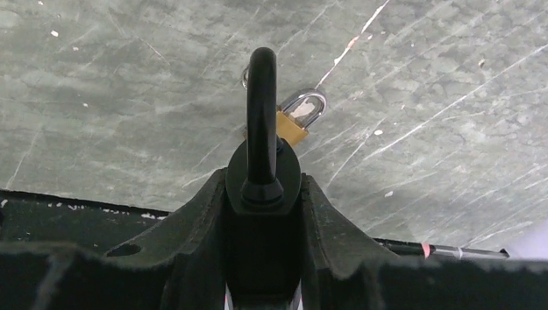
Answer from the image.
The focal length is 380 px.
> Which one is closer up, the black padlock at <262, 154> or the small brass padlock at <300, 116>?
black padlock
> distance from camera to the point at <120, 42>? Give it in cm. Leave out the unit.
19.0
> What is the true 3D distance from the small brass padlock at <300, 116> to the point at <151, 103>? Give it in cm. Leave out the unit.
10.1
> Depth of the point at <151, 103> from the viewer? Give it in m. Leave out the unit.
0.223
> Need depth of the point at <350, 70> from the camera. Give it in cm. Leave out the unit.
25.1
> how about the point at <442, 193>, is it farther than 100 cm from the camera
no
